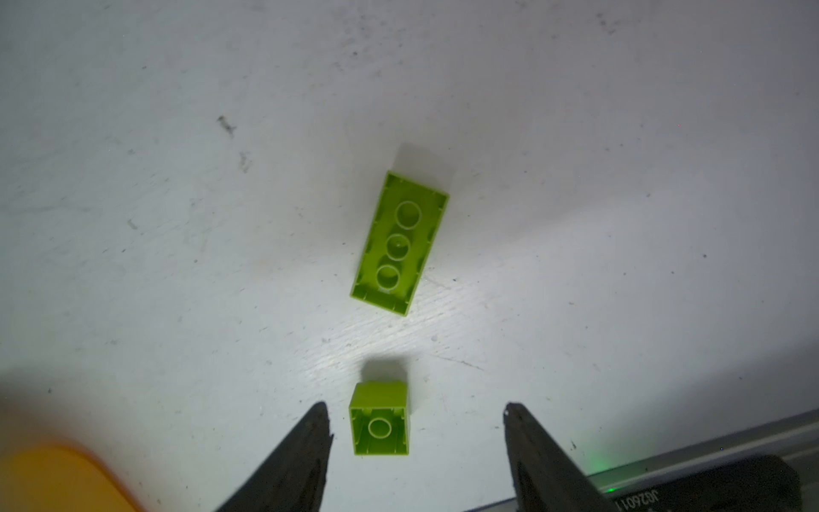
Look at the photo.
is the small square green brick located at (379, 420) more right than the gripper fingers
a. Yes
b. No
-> b. No
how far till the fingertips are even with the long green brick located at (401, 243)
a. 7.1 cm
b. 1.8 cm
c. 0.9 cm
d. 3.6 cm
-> a. 7.1 cm
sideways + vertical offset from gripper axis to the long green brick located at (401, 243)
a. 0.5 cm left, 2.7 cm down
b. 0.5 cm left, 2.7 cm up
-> b. 0.5 cm left, 2.7 cm up
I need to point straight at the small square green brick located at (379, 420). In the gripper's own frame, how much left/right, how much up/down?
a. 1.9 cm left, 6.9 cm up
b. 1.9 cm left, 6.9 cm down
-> b. 1.9 cm left, 6.9 cm down
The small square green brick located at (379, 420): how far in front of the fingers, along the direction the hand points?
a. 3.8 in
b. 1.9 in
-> b. 1.9 in
